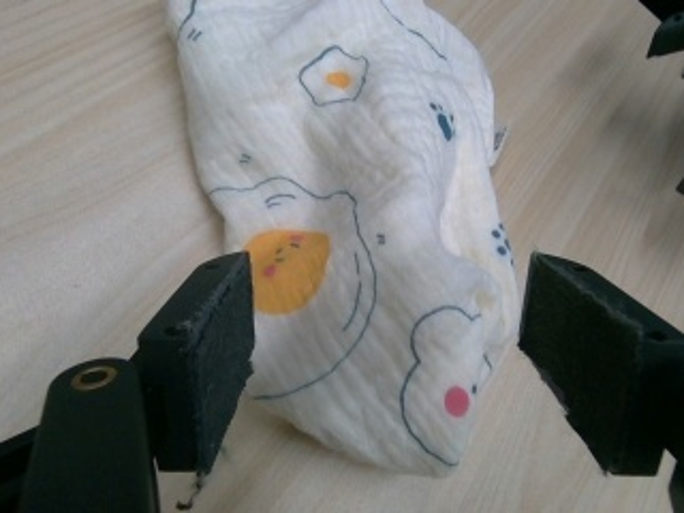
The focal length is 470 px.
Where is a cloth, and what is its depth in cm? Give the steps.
Pixel: (340, 90)
Opposite edges: (232, 251), (495, 204)
Apparent size = sqrt((495 - 232)^2 + (251 - 204)^2) = 267 px
Physical size ≈ 10.0 cm
Distance from the camera = focal length * physical size / apparent size = 470 * 10.0 / 267 = 17.6 cm
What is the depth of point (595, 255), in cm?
23.3
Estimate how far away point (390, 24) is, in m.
0.19
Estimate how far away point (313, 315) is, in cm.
14.0
